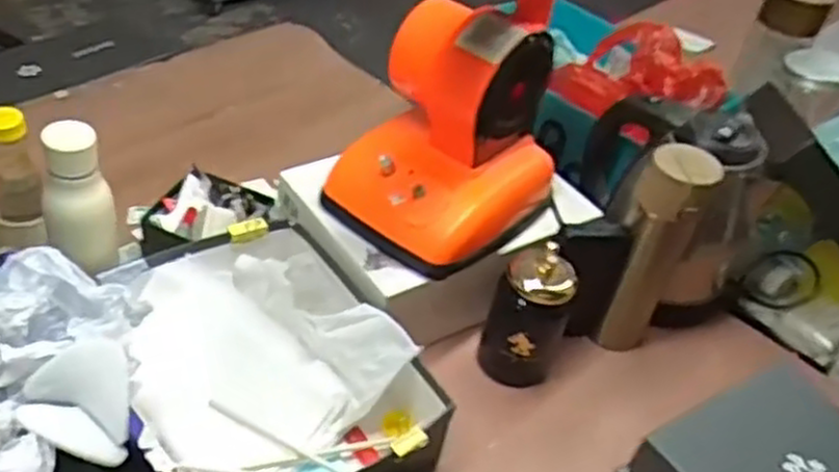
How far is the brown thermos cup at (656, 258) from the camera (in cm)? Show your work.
Edge pixels: (696, 146), (597, 343)
Actual span ≈ 22.9 cm
Span in the image = √((696 - 597)² + (343 - 146)²) = 220 px
Focal length ≈ 820 px
Distance = focal length × actual span / span in the image = 820 × 22.9 / 220 = 85.4 cm
